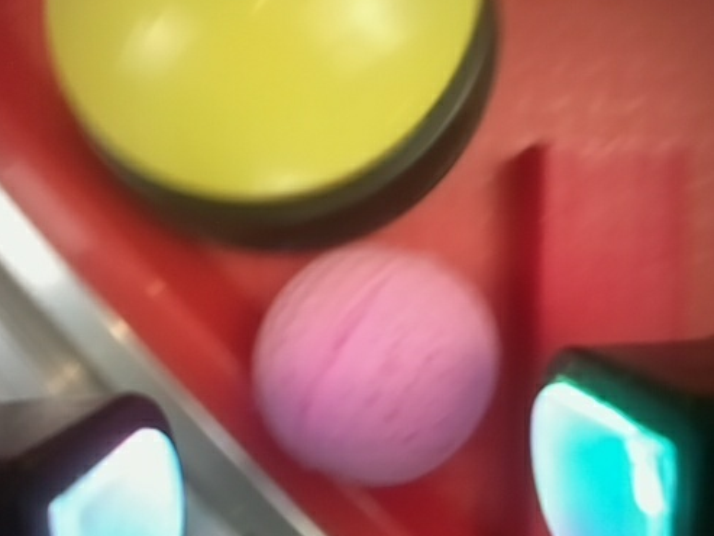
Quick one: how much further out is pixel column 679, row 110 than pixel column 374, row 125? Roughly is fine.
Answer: ~0.03 metres
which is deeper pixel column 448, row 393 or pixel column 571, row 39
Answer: Pixel column 571, row 39
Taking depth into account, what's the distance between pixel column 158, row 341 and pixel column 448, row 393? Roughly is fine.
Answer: ~0.06 metres
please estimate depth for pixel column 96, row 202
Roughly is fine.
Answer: ~0.10 metres
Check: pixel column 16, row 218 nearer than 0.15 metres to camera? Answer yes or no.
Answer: Yes
